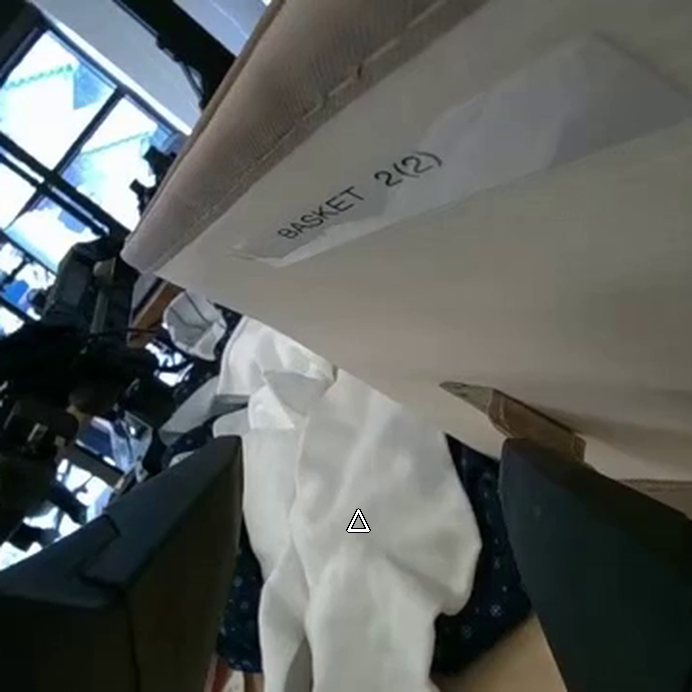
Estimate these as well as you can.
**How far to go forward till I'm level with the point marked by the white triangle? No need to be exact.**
roughly 12 centimeters

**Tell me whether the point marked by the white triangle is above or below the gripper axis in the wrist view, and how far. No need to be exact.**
down: 10 centimeters

